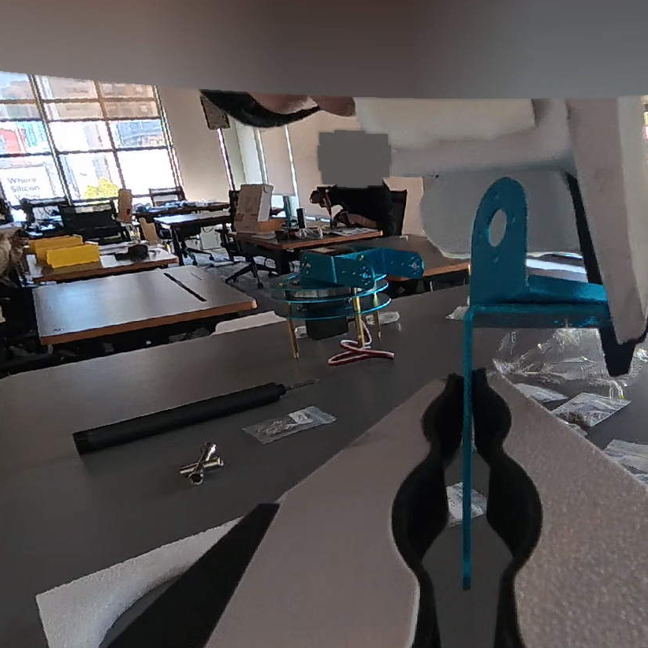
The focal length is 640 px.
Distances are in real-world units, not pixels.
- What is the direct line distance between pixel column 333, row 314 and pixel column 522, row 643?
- 23.1 inches
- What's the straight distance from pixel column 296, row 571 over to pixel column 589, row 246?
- 4.8 inches
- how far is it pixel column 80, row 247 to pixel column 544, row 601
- 170.5 inches
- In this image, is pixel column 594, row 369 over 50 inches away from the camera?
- No
